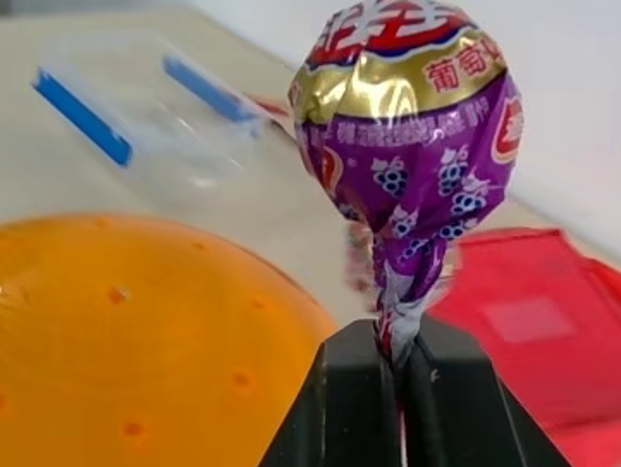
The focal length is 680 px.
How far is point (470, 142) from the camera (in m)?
0.080
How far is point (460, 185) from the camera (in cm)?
8.1
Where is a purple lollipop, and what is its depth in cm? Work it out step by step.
Pixel: (410, 130)
Edge pixels: (332, 202), (523, 124)
Size in pixels = sqrt((523 - 332)**2 + (202 - 124)**2) = 206 px
Actual size ~ 2.6 cm
Distance from the camera = focal length * actual size / size in pixels = 680 * 2.6 / 206 = 8.6 cm
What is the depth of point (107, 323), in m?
0.192
